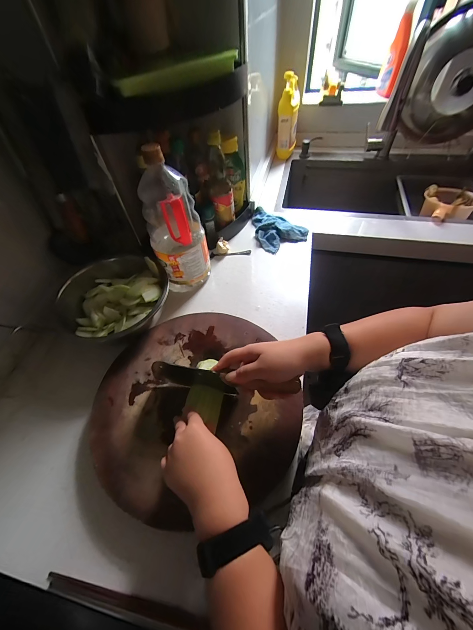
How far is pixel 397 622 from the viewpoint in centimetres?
12.8

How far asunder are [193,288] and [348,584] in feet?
1.783

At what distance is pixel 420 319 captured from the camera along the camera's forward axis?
1.082 ft

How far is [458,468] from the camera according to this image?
154 mm

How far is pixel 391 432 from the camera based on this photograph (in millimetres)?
193

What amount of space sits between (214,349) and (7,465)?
39.4 centimetres

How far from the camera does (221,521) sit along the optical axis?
0.239 meters

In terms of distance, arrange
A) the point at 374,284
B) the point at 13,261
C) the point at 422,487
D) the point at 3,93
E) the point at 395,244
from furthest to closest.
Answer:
the point at 374,284 > the point at 395,244 > the point at 13,261 > the point at 3,93 > the point at 422,487

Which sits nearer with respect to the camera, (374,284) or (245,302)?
(245,302)

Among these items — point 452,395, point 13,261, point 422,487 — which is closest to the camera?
point 422,487

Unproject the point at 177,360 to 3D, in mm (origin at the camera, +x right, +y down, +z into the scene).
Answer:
(-110, 85, 462)

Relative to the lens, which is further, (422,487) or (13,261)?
(13,261)

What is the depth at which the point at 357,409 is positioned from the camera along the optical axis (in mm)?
245

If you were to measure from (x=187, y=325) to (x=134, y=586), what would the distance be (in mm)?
376

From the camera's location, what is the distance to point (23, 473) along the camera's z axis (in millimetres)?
409

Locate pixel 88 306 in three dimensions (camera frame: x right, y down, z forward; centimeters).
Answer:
(-32.7, -2.0, 55.0)

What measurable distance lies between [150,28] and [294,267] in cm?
55.8

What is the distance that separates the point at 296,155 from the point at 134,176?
0.712m

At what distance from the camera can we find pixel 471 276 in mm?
700

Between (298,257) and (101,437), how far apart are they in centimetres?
58.2

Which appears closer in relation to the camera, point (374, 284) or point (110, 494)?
point (110, 494)

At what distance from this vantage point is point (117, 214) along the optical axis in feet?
1.901

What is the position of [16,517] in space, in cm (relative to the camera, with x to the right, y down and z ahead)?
(-32.6, 30.0, 36.9)
